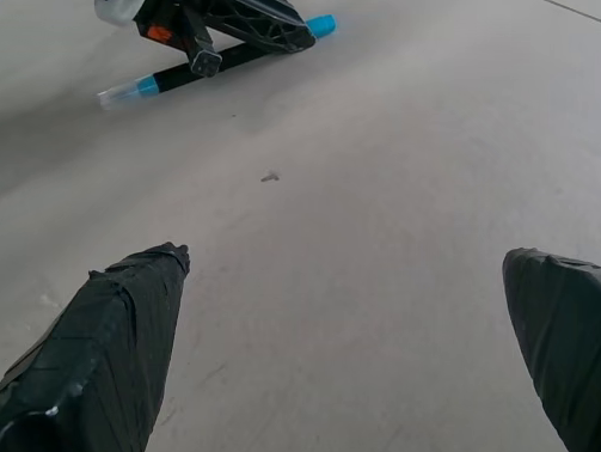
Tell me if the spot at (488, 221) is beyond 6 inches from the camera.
Yes.
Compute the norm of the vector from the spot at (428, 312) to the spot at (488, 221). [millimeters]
Estimated: 48 millimeters.
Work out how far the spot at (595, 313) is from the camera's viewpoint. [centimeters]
Looks like 7.1 centimeters.
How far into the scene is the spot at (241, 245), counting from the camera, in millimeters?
199 millimeters.
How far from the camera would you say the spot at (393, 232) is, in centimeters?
Estimated at 19.1 centimeters.
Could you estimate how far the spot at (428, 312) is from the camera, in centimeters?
Roughly 16.7 centimeters.
